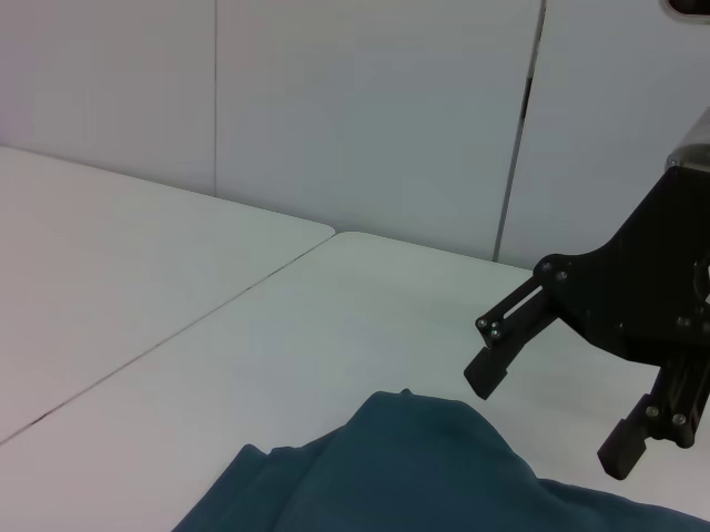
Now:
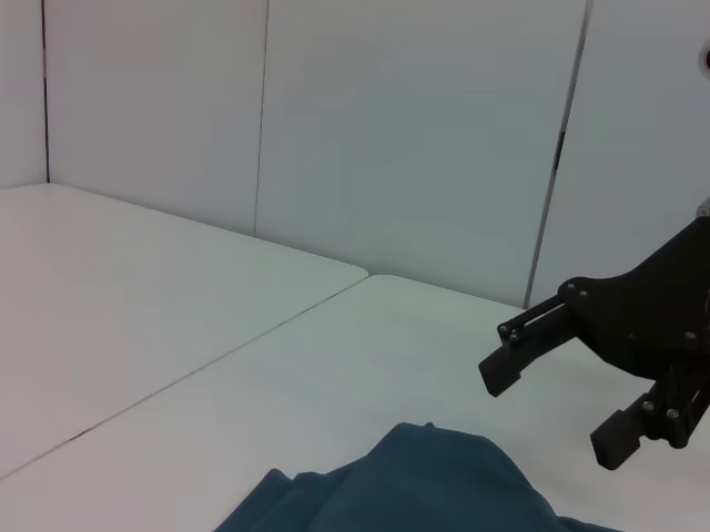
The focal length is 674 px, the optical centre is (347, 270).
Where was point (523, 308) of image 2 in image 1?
[493, 263]
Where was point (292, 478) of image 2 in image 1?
[267, 453]
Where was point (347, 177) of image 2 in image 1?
[309, 132]
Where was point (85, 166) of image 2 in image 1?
[30, 127]
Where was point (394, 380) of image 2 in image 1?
[367, 344]
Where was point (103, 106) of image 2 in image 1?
[45, 62]
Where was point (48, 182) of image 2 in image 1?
out of view
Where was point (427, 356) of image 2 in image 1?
[399, 316]
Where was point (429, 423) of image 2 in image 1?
[406, 390]
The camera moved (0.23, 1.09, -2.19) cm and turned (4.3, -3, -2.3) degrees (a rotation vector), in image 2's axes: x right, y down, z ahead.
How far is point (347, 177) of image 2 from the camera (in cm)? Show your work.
Same point in image 1: (309, 132)
Lens distortion: small
Corrected for the turn = (309, 132) rotated by (-4.3, 3, 2.3) degrees = (349, 183)
Disparity in y = 183 - 177 = 6 px, too small to triangulate
Depth by eye ~ 86.4 cm
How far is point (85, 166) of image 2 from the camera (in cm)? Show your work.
Same point in image 1: (30, 127)
Lens distortion: small
Corrected for the turn = (30, 127) rotated by (-4.3, 3, 2.3) degrees = (81, 170)
Disparity in x = 81 - 85 = -4 px, too small to triangulate
Depth by eye ~ 106.0 cm
